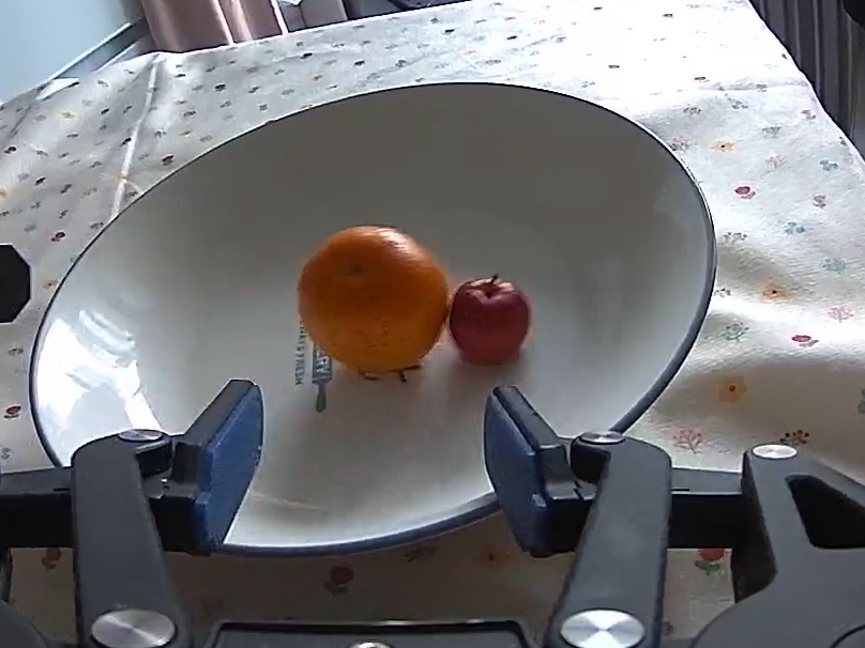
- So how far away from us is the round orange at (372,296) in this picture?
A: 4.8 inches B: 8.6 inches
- B: 8.6 inches
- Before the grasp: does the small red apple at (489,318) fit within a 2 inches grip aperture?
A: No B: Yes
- B: Yes
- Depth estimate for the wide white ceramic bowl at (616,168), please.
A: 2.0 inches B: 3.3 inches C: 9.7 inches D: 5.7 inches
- C: 9.7 inches
